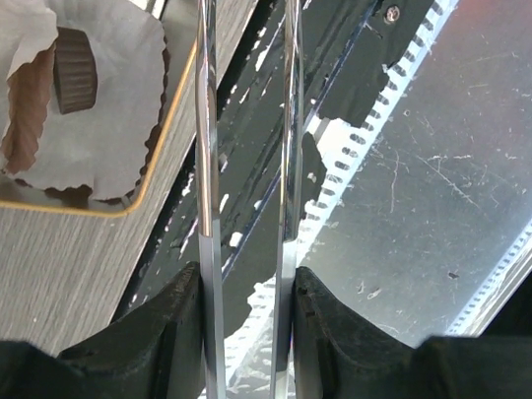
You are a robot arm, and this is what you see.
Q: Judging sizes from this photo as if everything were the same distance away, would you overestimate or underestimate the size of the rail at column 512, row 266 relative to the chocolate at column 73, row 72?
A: Underestimate
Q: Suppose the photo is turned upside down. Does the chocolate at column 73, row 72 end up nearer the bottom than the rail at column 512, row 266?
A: Yes
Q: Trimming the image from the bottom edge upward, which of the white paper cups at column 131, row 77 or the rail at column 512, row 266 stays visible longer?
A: The white paper cups
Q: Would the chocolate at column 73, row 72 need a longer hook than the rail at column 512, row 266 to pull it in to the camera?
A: No
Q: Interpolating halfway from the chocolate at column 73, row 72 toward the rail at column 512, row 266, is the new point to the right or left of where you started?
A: Right
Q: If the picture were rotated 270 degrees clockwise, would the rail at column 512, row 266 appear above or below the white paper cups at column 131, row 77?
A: Above
